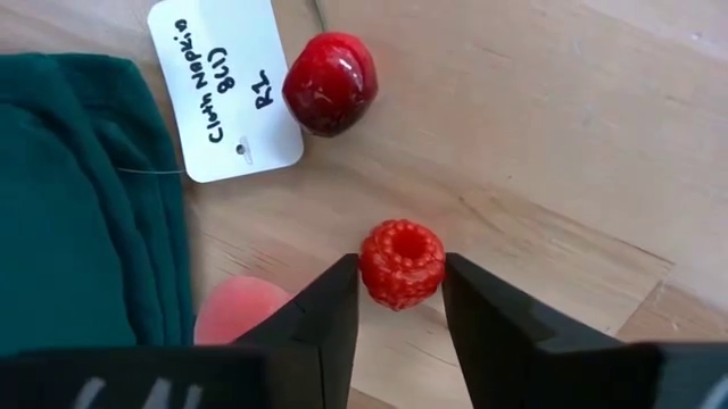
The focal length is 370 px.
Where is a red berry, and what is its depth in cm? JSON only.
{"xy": [403, 251], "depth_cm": 9.8}
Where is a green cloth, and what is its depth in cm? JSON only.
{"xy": [94, 253], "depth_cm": 12.0}
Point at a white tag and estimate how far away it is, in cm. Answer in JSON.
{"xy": [241, 138], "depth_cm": 10.6}
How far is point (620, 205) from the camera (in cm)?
9.7
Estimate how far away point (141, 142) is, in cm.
10.3
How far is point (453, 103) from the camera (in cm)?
9.6
